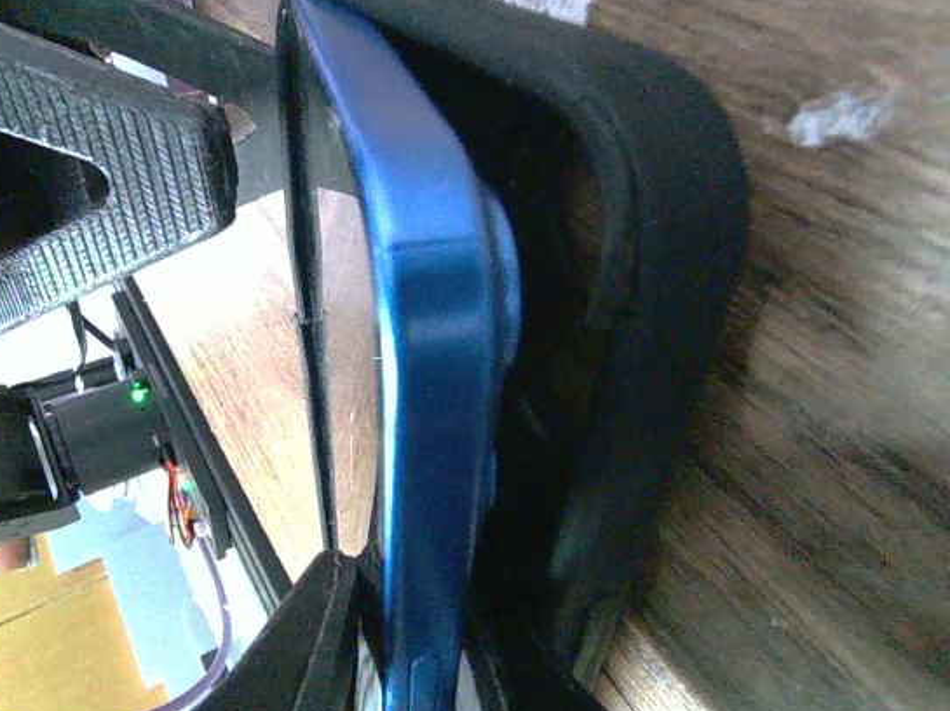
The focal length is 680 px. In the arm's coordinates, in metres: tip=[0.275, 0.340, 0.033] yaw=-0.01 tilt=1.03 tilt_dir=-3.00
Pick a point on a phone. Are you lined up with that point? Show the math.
Phone: at (405, 264)
Where the gripper would land if lowered vertically: (519, 529)
Gap right in the image ≈ 0.018 m (measured in the arm's xy plane; from this camera angle, the point appears left of the landing spot)
Gap up in the image ≈ 0.061 m
Image right, in the arm's axes = (cos(yaw), sin(yaw)) = (cos(-0.01), sin(-0.01)) = (1.000, -0.010)
Image up, in the arm's axes = (-sin(yaw), cos(yaw)) = (0.010, 1.000)
Move = gap right × image right + gap up × image up = 0.018 × (1.000, -0.010) + 0.061 × (0.010, 1.000) = (0.019, 0.061) m
New position = tip + move = (0.275, 0.340) + (0.019, 0.061) = (0.294, 0.401) m
Distance to move = √(0.019² + 0.061²) = 0.064 m
Lined up (within 0.02 m)? 0.064 ≥ 0.02, so no
